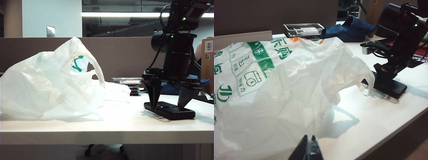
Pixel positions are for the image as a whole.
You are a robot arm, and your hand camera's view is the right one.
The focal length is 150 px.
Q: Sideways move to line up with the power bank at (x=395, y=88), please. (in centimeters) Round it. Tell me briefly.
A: It comes to 21 centimetres right.
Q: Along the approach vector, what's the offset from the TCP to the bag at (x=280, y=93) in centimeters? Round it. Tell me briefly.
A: About 12 centimetres along the axis.
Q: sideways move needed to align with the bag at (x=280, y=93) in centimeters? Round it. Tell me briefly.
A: My estimate is 5 centimetres left.
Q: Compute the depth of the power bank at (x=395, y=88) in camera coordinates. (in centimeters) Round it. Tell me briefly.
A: Looks like 45 centimetres.
